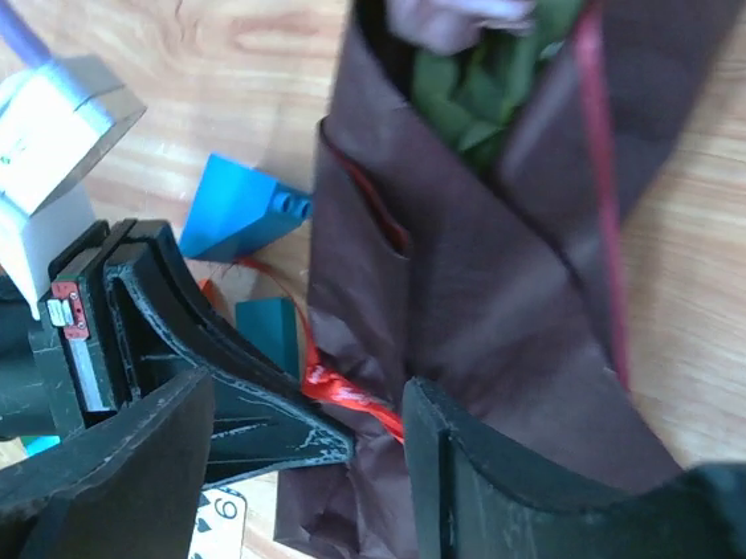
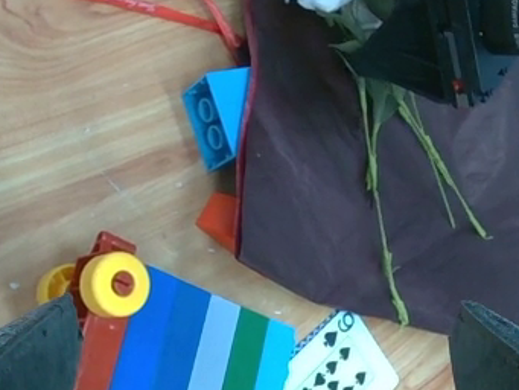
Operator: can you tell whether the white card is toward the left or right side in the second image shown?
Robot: right
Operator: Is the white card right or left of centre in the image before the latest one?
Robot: left
